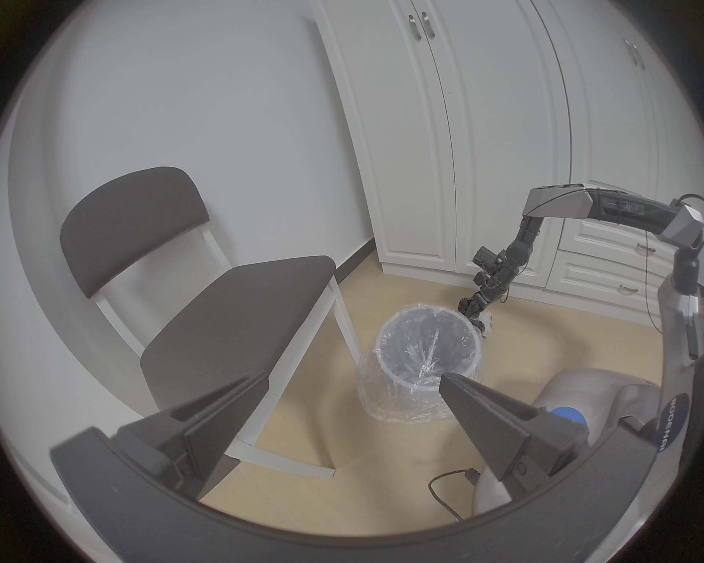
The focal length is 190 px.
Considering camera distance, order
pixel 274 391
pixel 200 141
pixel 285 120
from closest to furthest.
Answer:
pixel 274 391
pixel 200 141
pixel 285 120

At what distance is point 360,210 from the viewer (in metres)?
1.18

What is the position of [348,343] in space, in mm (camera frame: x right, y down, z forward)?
(-8, 168, 512)

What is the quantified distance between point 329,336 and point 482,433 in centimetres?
77.2

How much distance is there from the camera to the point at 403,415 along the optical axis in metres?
0.30

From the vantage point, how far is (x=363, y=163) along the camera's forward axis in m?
0.73

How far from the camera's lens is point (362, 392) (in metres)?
0.37

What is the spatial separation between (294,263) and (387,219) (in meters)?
0.58

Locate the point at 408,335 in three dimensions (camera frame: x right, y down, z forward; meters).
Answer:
(0.151, 0.139, 0.483)

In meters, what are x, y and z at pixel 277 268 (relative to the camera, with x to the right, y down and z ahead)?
(-0.162, -0.032, 0.400)

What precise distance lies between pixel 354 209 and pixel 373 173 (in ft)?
1.27

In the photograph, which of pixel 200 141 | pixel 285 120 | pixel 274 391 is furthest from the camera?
pixel 285 120

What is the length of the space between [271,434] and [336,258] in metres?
0.88

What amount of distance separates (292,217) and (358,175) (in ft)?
1.86

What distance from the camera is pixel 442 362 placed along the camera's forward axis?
457 millimetres

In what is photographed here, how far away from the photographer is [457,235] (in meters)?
0.69

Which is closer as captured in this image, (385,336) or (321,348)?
(385,336)

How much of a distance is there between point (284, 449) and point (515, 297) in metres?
1.05

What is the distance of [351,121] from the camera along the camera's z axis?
637mm

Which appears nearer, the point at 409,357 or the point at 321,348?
the point at 409,357

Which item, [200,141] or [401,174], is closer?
[200,141]

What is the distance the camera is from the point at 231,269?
490 millimetres

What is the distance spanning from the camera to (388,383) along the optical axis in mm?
338
